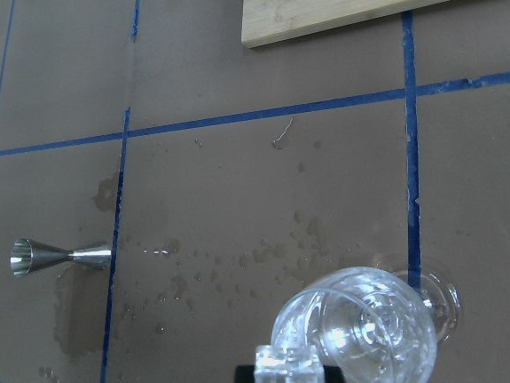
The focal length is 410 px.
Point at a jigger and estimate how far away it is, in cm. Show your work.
Location: (31, 256)
Edges: (11, 257), (110, 257)
Span in the image = 110 - 11 = 99 px
True span ~ 12.4 cm
Depth = focal length * true span / span in the image = 410 * 12.4 / 99 = 51.4 cm
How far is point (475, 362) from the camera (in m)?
0.326
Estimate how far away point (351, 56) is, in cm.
42.8
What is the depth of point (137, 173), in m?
0.576
